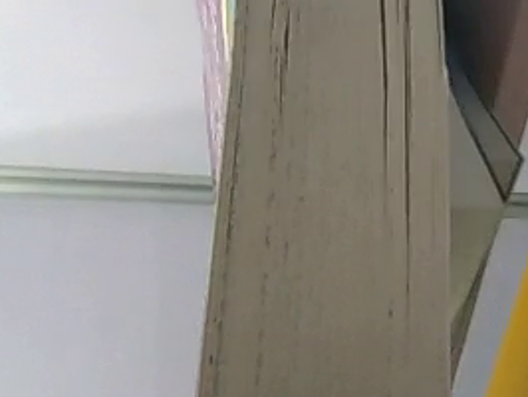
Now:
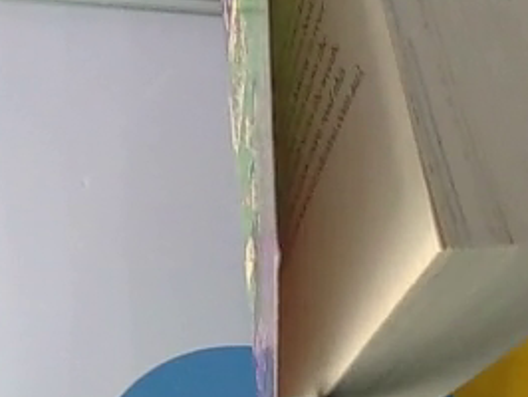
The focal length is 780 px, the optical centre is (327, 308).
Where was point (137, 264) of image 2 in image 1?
out of view
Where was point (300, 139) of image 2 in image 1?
moved
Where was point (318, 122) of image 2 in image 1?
moved
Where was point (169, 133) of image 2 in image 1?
[196, 311]
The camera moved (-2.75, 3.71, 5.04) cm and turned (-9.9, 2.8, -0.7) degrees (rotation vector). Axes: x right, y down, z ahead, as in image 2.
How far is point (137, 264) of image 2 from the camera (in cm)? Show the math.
Same point in image 1: out of view, so can't triangulate
Depth ≈ 91.6 cm
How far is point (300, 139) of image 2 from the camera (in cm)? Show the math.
Same point in image 1: it moved, so can't triangulate
Depth ≈ 15.1 cm
